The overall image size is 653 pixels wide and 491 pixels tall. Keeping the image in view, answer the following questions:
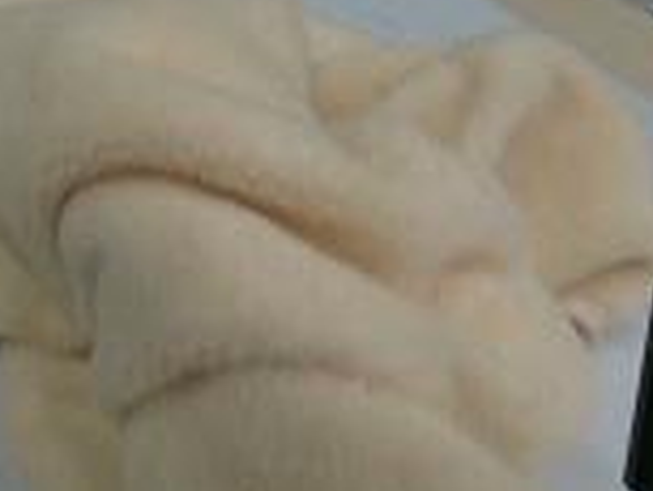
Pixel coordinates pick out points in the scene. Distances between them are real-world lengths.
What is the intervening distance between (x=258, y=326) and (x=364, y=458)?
34 mm

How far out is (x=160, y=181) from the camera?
0.198 m

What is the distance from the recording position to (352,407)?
16.2 cm

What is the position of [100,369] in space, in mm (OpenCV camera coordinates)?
(-47, 26, 189)

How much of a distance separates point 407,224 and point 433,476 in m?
0.073

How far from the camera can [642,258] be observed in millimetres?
279

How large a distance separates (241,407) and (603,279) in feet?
0.491

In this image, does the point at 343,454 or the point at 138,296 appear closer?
the point at 343,454

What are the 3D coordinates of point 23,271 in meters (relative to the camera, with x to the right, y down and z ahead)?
(-0.080, 0.007, 0.236)

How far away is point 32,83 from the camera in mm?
211

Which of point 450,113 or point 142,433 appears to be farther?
point 450,113

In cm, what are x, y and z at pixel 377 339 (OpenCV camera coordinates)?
(0.9, 1.8, 17.9)

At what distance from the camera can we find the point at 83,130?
0.201 m

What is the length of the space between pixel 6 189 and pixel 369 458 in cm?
11.2

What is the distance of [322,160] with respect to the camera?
0.205 meters

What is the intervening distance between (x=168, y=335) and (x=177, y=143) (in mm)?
45

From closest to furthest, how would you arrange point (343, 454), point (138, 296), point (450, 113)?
point (343, 454) → point (138, 296) → point (450, 113)

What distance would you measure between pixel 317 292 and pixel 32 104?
0.083 meters

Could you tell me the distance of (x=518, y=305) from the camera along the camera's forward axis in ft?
0.742

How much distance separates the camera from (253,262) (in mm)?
183

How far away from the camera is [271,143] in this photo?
20.2 cm

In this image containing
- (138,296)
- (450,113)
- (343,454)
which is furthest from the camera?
(450,113)
